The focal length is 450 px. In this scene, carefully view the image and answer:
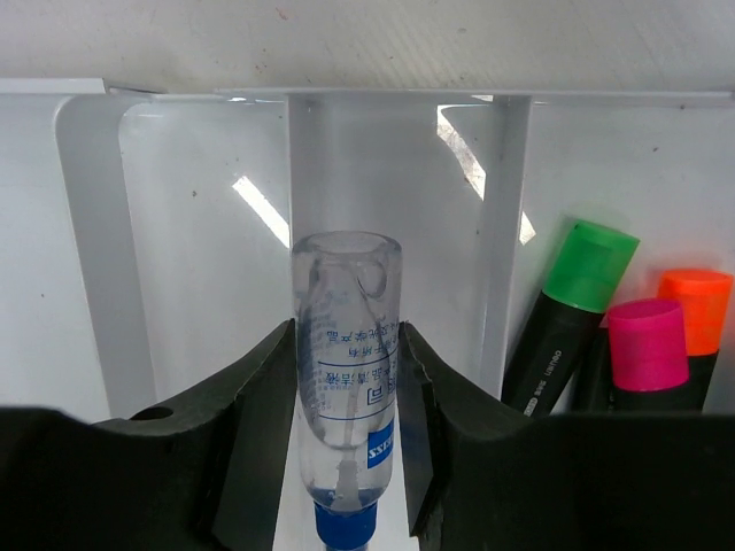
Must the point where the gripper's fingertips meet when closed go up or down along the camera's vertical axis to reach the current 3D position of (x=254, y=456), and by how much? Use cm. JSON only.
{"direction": "down", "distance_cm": 1.7}

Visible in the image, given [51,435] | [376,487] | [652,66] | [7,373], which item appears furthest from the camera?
[7,373]

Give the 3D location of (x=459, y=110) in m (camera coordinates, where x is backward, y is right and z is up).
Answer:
(-0.174, 0.036, 0.067)

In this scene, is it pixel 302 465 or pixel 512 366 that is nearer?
pixel 302 465

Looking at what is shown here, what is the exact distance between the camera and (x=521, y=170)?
17.8 cm

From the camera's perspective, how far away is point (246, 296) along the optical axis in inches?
8.02

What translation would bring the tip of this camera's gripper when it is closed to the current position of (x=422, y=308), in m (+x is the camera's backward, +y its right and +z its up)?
(-0.051, 0.030, 0.005)

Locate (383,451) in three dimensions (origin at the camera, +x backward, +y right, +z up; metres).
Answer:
(-0.144, 0.005, -0.054)

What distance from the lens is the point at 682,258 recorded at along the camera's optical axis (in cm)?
18.6

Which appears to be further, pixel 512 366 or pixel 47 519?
pixel 512 366

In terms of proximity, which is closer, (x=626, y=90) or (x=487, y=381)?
(x=626, y=90)

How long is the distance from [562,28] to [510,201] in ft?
0.215

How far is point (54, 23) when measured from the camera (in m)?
0.176

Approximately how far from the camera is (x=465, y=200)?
184mm

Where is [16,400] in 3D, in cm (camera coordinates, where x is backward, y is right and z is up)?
(-23.1, -18.3, -6.1)

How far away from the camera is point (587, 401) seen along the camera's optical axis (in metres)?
0.196

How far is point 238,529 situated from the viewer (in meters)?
0.079

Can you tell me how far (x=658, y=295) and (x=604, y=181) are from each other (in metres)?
0.053

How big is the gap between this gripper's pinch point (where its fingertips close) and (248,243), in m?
0.073

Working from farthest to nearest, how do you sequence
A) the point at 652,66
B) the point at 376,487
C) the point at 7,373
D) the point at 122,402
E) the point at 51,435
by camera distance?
the point at 7,373 → the point at 122,402 → the point at 652,66 → the point at 376,487 → the point at 51,435

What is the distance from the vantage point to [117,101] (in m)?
0.172

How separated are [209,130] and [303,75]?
0.044 metres

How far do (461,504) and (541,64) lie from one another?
0.540 feet

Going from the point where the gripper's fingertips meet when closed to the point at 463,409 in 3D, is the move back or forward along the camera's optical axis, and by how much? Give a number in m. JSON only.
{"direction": "back", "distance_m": 0.071}

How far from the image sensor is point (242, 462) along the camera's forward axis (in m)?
0.078

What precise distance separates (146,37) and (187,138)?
0.134 feet

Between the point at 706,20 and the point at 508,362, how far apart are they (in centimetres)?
15.0
